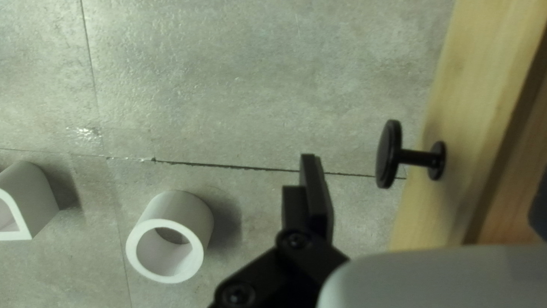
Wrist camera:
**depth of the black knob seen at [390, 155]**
16.1 centimetres

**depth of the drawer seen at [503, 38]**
13.0 centimetres

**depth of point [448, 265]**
7.8 centimetres

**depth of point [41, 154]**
32.1 centimetres

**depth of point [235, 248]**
35.2 centimetres

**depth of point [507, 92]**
12.6 centimetres

